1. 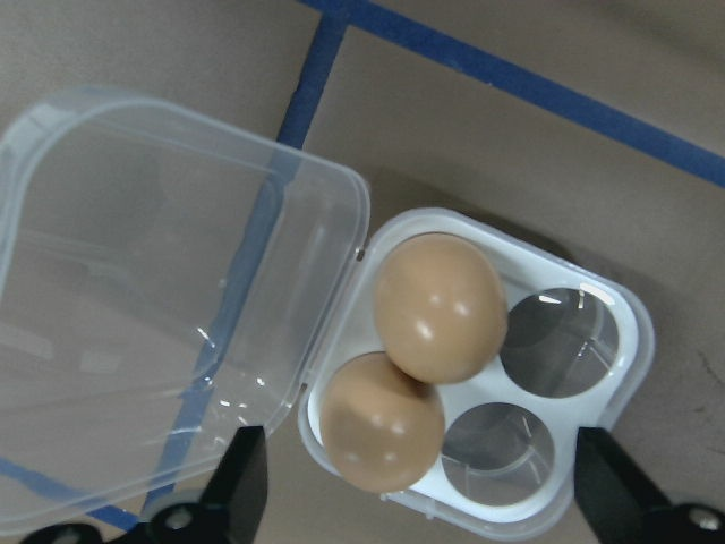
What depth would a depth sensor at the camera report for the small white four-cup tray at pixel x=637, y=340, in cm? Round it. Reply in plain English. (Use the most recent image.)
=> The small white four-cup tray at pixel x=637, y=340 sits about 17 cm away.
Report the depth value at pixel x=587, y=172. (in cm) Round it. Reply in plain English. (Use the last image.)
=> It's about 20 cm away.
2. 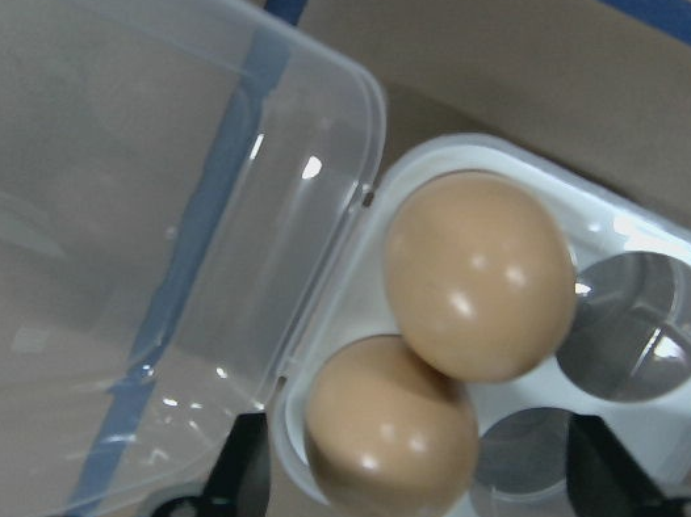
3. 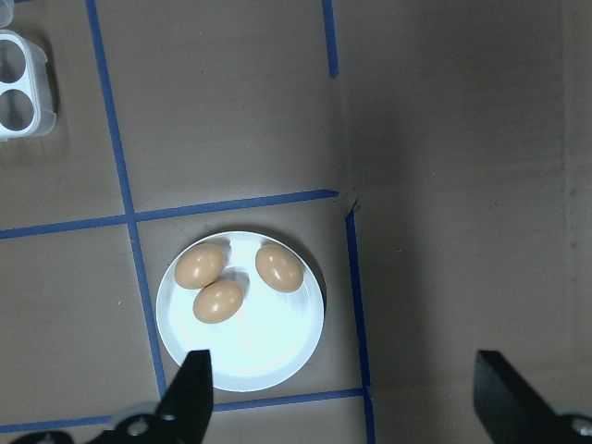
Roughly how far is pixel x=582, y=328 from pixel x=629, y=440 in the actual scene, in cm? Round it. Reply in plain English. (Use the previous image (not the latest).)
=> Straight line: 3 cm.
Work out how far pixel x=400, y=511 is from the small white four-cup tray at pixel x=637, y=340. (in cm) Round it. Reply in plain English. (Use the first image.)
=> It comes to 12 cm.
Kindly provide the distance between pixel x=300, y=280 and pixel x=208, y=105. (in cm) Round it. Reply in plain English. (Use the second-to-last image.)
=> It's about 6 cm.
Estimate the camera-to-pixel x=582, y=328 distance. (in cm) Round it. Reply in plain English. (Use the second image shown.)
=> The depth is 17 cm.
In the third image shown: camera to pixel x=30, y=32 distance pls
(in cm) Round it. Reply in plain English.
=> About 44 cm from the camera.
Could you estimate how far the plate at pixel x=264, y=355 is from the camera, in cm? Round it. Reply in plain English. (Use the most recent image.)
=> The depth is 49 cm.
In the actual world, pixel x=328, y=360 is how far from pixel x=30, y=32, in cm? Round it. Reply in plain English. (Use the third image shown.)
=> Close to 47 cm.
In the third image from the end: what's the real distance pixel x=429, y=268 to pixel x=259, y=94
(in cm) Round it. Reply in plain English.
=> The distance is about 10 cm.
